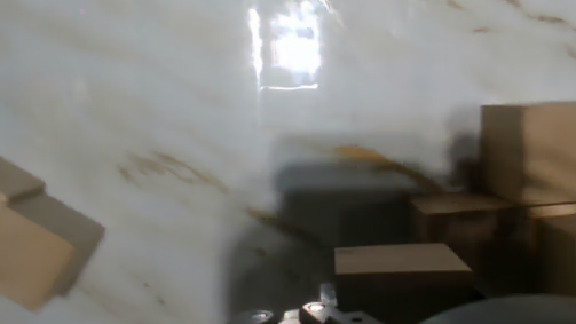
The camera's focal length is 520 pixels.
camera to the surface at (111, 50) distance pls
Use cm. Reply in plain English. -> The z-distance from the camera to the surface at (111, 50) is 34.6 cm.
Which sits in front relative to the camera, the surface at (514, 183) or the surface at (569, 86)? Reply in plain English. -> Depth-wise, of the surface at (514, 183) and the surface at (569, 86), the nearer is the surface at (514, 183).
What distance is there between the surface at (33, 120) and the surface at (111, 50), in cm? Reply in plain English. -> Going straight from the surface at (33, 120) to the surface at (111, 50) covers 7.0 cm.
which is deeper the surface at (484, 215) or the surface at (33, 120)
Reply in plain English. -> Out of the surface at (484, 215) and the surface at (33, 120), the one further from the camera is the surface at (33, 120).
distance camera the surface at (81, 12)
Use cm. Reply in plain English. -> The estimated depth of the surface at (81, 12) from the camera is 34.3 cm.
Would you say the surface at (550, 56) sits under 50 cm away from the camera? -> Yes
